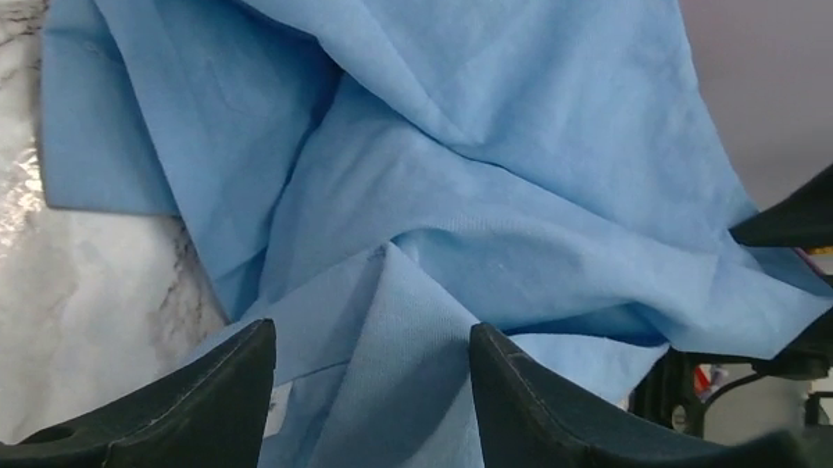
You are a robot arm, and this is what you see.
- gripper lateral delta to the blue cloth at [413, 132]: right 13 mm
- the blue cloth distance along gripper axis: 83 mm
